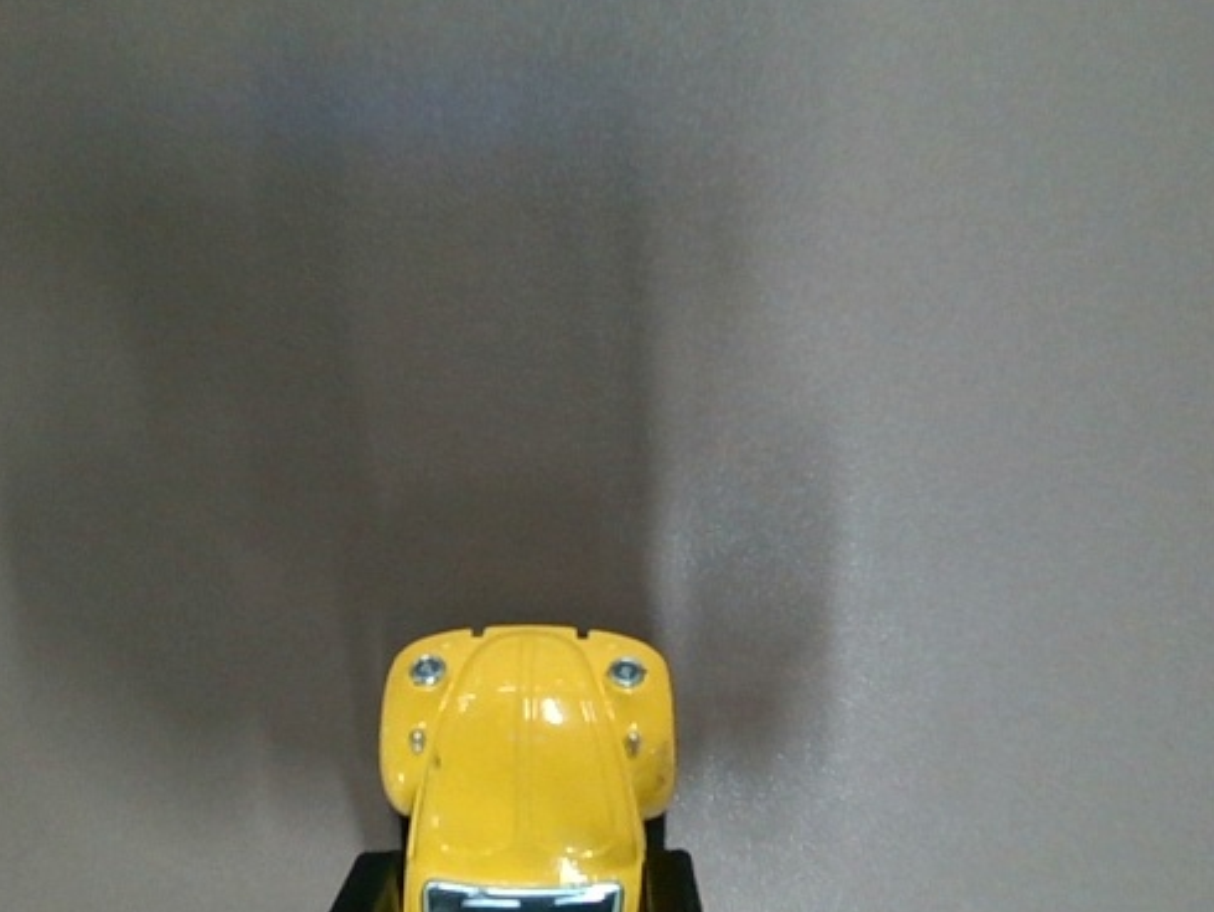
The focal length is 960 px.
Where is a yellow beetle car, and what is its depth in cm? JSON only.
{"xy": [524, 734], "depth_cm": 14.0}
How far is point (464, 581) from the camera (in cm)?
16.3
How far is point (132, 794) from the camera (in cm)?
17.1
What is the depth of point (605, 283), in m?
0.153
